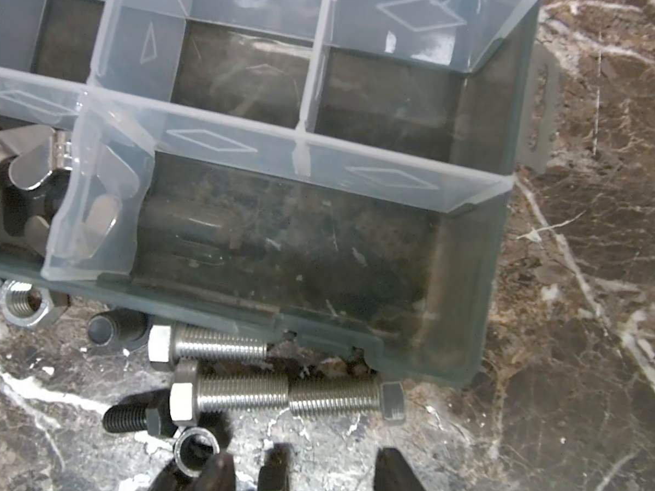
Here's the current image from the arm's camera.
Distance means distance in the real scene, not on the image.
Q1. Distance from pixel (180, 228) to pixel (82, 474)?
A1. 11.9cm

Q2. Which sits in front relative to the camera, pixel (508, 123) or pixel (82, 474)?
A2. pixel (508, 123)

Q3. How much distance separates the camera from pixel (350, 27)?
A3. 17.6cm

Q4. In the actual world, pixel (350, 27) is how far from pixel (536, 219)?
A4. 12.2cm

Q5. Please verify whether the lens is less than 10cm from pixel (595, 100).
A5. no

